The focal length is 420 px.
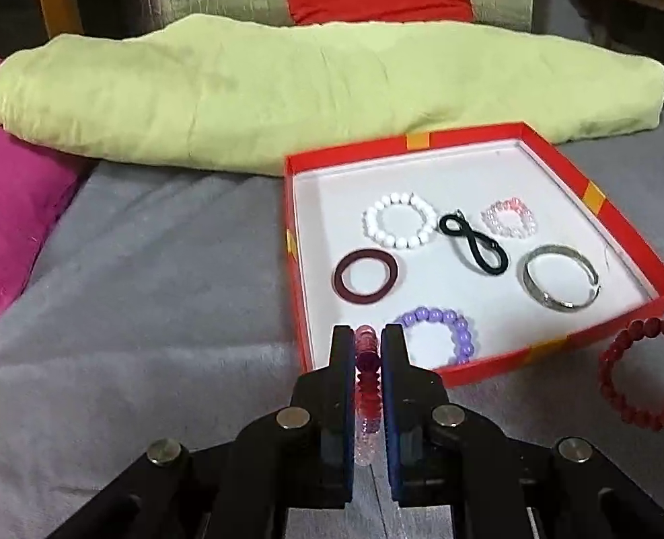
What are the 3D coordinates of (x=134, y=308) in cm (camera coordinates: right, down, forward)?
(-15.9, 3.4, 30.7)

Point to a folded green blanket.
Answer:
(308, 93)

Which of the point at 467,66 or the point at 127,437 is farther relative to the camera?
the point at 467,66

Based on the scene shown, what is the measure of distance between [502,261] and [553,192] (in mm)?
123

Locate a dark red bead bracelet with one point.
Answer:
[641, 385]

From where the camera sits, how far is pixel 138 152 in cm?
37.7

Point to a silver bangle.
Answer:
[560, 277]

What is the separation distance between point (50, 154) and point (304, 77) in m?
0.311

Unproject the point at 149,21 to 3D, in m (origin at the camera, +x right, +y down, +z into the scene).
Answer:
(-0.455, -0.580, 0.793)

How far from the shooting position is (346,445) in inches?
3.12

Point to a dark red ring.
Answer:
(366, 277)

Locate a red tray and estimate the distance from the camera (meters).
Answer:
(611, 207), 0.285 meters

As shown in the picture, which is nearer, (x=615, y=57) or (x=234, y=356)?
(x=234, y=356)

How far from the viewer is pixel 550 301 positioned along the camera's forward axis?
0.254 meters

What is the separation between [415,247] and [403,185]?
9.0 cm

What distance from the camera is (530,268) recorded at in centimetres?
28.4

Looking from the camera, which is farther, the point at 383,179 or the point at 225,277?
the point at 383,179

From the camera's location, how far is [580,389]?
8.36 inches

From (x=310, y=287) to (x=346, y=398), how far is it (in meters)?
0.211

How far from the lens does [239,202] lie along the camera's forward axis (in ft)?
1.294

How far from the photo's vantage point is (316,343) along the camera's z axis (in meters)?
0.263

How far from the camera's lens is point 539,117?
40.7 cm
